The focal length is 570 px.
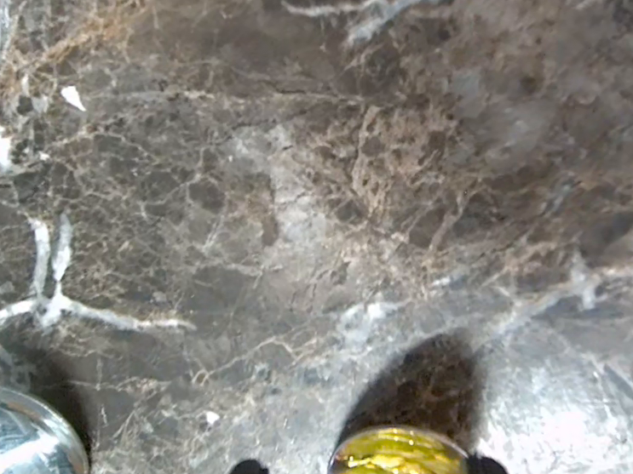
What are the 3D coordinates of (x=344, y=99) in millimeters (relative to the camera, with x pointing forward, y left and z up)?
(143, -8, 33)

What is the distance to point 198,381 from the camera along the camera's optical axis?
0.178 m

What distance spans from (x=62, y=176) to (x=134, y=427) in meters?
0.075

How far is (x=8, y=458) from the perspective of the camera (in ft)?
0.653

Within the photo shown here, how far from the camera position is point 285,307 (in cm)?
16.3

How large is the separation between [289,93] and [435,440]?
0.285 ft

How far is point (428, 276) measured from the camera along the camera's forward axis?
14.9 cm

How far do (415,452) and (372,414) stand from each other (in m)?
0.021

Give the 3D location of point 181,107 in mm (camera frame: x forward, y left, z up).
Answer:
(158, 37, 34)

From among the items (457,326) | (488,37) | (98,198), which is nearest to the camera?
(488,37)

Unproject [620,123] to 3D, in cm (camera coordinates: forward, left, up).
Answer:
(12.5, -7.0, 2.4)

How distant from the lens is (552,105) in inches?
5.06

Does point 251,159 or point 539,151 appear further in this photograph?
point 251,159

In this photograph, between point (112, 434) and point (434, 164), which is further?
point (112, 434)

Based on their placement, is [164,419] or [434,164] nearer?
[434,164]

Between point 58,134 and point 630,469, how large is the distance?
17.6cm

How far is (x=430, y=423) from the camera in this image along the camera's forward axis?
0.159m

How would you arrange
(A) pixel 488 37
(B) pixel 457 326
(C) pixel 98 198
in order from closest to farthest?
(A) pixel 488 37 → (B) pixel 457 326 → (C) pixel 98 198

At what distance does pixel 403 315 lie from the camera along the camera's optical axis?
0.503 feet

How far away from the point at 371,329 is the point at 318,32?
0.074 meters

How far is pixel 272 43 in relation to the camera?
0.145m

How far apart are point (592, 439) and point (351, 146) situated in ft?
0.299

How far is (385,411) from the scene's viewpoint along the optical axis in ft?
0.531
